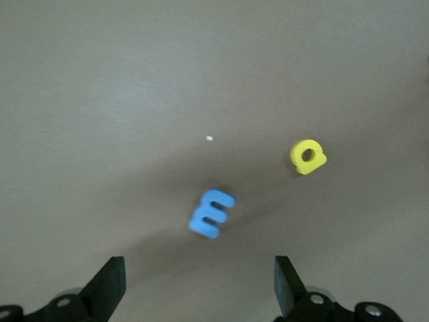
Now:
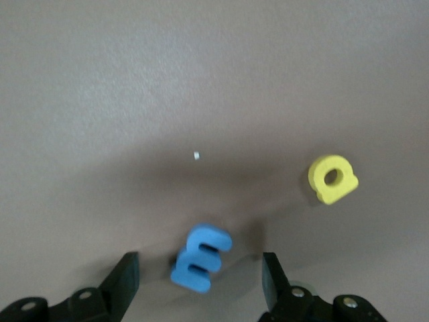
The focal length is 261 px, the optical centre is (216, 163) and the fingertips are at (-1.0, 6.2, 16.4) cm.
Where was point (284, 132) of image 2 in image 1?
[273, 122]
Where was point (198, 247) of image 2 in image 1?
[209, 204]
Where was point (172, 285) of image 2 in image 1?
[189, 232]
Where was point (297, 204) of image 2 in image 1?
[282, 175]
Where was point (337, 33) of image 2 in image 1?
[312, 51]
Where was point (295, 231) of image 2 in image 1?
[281, 194]
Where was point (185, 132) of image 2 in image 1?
[201, 121]
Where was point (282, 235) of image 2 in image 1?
[271, 198]
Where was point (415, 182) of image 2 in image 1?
[369, 159]
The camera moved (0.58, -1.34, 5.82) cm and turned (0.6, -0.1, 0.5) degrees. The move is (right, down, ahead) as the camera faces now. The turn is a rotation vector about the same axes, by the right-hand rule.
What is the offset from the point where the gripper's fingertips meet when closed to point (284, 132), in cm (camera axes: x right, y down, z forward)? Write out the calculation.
In image 1: (273, 122)
Lens distortion: small, but the parallax is too slight for a reliable depth
Depth by eye ~ 15.1 cm
Right of the camera = (x - centre x) * depth / focal length = (284 - 216) * 15.1 / 261 = 3.9 cm
Down from the camera = (y - centre y) * depth / focal length = (132 - 163) * 15.1 / 261 = -1.8 cm
Offset = (right, down, depth) - fingertips = (3.9, -1.8, 15.1) - (-1.0, 6.2, 16.4) = (4.9, -8.0, -1.3) cm
If I closed now, would that point be between the fingertips? no
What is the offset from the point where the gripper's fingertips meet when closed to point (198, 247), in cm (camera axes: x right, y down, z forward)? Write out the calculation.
In image 1: (209, 204)
Lens distortion: small
Corrected for the turn = (209, 204) rotated by (-0.6, 0.1, -0.5) degrees = (210, 207)
Disparity in y = 207 - 247 = -40 px
Pixels from centre = 207 - 163 = 44 px
Depth = (focal length * move down - pixels from centre * move ahead) / disparity = (261 * (-1.34) - 44 * 5.82) / (-40) = (-349.74 - 256.08) / (-40) = -605.82 / (-40) = 15.1 cm
Right of the camera = (x - centre x) * depth / focal length = (198 - 216) * 15.1 / 261 = -1.0 cm
Down from the camera = (y - centre y) * depth / focal length = (247 - 163) * 15.1 / 261 = 4.9 cm
Offset = (right, down, depth) - fingertips = (-1.0, 4.9, 15.1) - (-1.0, 6.2, 16.4) = (0.0, -1.3, -1.3) cm
If I closed now, would that point be between the fingertips? maybe
